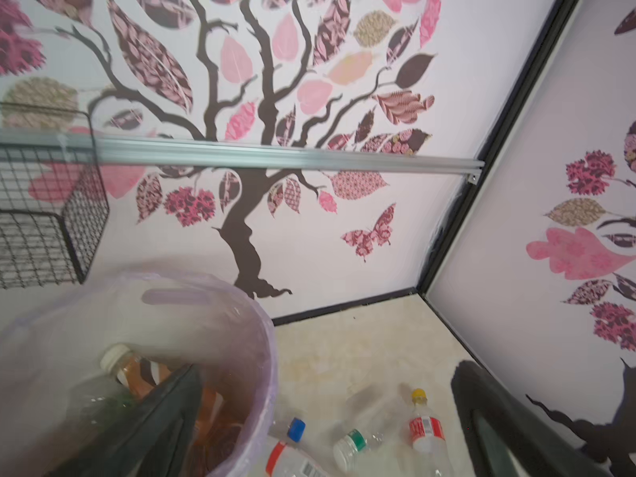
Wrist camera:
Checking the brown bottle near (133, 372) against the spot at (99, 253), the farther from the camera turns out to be the spot at (99, 253).
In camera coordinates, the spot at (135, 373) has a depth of thirty-six centimetres.
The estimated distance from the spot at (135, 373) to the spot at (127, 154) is twenty-eight centimetres.
